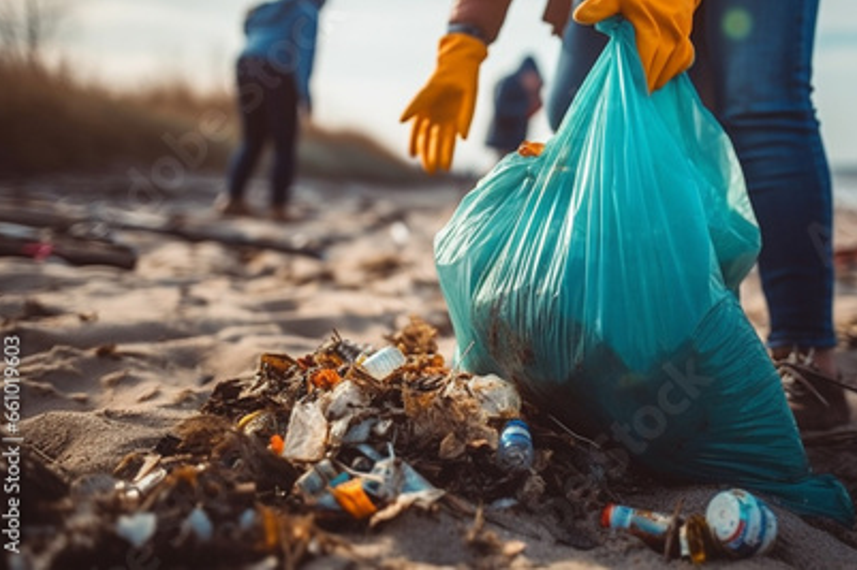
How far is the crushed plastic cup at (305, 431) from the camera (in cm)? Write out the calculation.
Edges: (305, 401), (305, 462)
Actual size ≈ 8.2 cm
Apparent size = 462 − 401 = 61 px
Focal length ≈ 670 px
Distance = focal length × actual size ÷ apparent size = 670 × 8.2 ÷ 61 = 90.1 cm
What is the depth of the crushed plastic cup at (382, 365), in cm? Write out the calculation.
Edges: (364, 373), (401, 351)
Actual size ≈ 6.7 cm
Apparent size = √((401 − 364)² + (373 − 351)²) = 43 px
Distance = focal length × actual size ÷ apparent size = 670 × 6.7 ÷ 43 = 104.4 cm
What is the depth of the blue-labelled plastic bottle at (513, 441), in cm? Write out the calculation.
Edges: (515, 418), (515, 471)
Actual size ≈ 7.4 cm
Apparent size = 471 − 418 = 53 px
Distance = focal length × actual size ÷ apparent size = 670 × 7.4 ÷ 53 = 93.5 cm
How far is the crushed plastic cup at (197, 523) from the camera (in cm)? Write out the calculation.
Edges: (197, 505), (197, 539)
Actual size ≈ 3.6 cm
Apparent size = 539 − 505 = 34 px
Distance = focal length × actual size ÷ apparent size = 670 × 3.6 ÷ 34 = 70.9 cm
